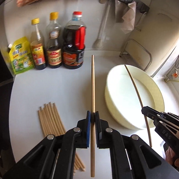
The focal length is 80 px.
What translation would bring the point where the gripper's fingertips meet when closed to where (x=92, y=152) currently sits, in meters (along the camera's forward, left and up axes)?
(-0.030, 0.002, -0.054)

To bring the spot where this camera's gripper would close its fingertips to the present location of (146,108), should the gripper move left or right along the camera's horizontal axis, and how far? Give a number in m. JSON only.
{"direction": "right", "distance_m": 0.123}

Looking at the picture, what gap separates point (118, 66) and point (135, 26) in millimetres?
296

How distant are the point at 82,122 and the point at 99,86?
0.888 feet

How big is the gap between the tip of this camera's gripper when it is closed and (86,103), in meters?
0.173

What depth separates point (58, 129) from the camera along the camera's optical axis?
0.230 m

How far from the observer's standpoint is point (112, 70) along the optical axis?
1.015 ft

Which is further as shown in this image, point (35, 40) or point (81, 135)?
point (35, 40)

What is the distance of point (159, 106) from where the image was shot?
0.282 meters

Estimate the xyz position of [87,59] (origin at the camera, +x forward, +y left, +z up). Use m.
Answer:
(0.456, 0.014, 0.172)

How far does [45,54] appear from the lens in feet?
1.054

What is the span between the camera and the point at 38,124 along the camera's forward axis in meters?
0.226

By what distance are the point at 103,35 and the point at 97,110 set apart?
1.250 feet

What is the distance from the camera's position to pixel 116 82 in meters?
0.349

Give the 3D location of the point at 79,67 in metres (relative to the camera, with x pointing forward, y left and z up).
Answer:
(0.404, 0.049, 0.109)

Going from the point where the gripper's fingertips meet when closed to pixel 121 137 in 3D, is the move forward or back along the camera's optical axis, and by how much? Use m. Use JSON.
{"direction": "back", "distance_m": 0.066}

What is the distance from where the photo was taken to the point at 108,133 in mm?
70

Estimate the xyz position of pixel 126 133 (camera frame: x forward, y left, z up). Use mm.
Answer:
(254, -133, -157)

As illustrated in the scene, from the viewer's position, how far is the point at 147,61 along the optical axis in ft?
1.126

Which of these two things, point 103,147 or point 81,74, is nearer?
point 103,147

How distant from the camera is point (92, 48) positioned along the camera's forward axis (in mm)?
445

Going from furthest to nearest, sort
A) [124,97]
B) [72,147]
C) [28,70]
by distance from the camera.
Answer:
1. [28,70]
2. [124,97]
3. [72,147]

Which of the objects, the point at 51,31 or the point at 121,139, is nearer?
the point at 121,139

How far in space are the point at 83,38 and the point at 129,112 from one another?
1.066ft

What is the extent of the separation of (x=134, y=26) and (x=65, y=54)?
0.410 meters

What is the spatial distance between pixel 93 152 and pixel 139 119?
24.5 centimetres

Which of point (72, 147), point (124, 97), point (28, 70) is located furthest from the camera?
point (28, 70)
